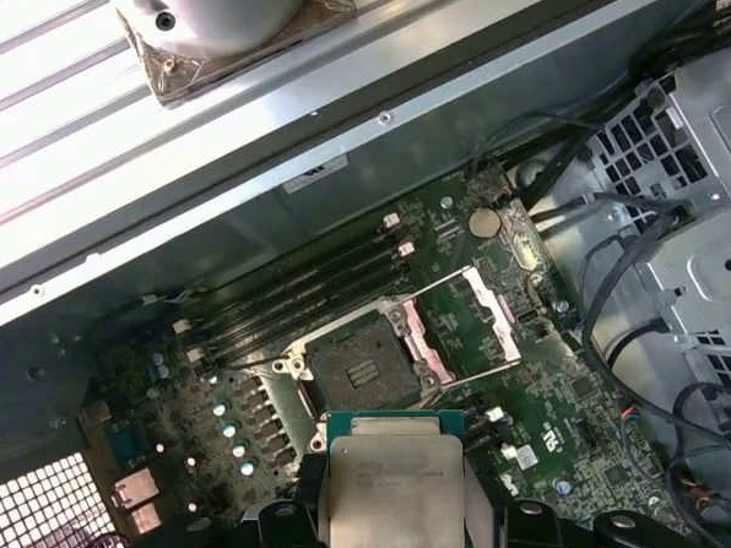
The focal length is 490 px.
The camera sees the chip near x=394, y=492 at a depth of 15.2 centimeters.
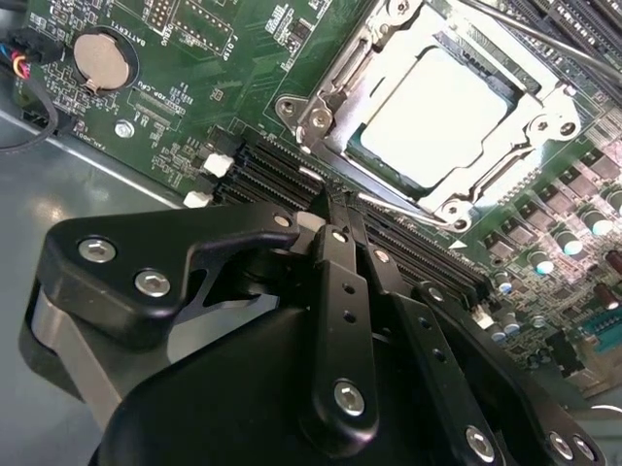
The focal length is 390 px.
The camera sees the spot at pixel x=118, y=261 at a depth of 7.1 centimeters.
